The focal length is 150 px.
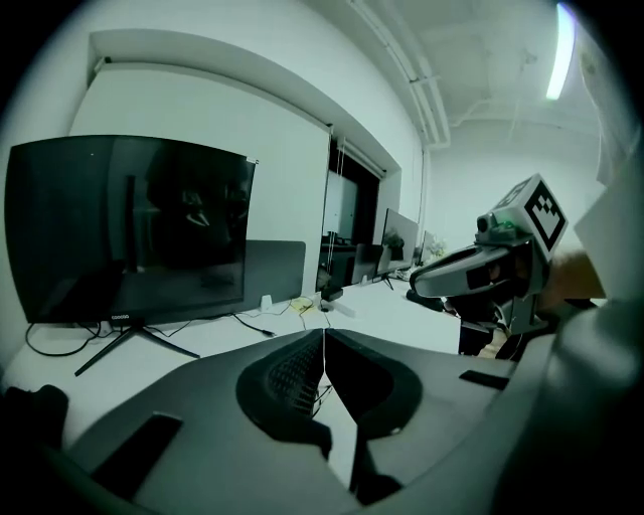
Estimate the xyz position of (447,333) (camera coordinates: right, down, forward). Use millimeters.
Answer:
(480, 299, 458)

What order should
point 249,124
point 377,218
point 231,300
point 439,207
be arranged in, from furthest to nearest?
point 439,207
point 377,218
point 249,124
point 231,300

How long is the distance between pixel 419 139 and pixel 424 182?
76.4cm

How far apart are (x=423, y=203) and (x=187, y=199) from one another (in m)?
2.926

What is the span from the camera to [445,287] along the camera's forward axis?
0.135 metres

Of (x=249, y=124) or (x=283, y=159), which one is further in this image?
(x=283, y=159)

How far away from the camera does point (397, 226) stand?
0.923m

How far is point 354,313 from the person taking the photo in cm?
55.6

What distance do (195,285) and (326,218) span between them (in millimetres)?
1065

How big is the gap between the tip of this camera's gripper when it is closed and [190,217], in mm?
346

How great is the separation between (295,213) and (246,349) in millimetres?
811

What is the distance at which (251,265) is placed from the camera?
1.533 feet

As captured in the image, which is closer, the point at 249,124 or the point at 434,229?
the point at 249,124

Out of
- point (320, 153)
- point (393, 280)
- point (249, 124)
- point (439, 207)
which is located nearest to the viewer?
point (249, 124)

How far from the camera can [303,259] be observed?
0.613 metres

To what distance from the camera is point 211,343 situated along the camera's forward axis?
32.4 centimetres

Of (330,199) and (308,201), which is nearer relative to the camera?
(308,201)

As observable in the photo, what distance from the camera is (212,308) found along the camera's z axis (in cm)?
41.2

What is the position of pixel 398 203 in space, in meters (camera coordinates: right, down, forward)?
(0.789, -0.555, 1.453)

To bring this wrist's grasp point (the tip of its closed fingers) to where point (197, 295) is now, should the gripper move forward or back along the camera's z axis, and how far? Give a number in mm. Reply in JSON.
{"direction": "forward", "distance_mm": 189}

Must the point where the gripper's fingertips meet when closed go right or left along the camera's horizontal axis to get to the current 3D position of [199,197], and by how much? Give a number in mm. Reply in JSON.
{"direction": "left", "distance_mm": 266}

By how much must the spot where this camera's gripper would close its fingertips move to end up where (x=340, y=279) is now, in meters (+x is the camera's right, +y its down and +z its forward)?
(0.148, 0.155, 1.269)

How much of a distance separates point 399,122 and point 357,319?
2104mm

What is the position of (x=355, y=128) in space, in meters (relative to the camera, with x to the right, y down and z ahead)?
(0.226, -0.904, 0.872)

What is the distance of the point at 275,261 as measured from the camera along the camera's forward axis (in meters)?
0.527

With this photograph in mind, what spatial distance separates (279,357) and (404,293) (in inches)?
38.26

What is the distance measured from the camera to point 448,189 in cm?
209.7
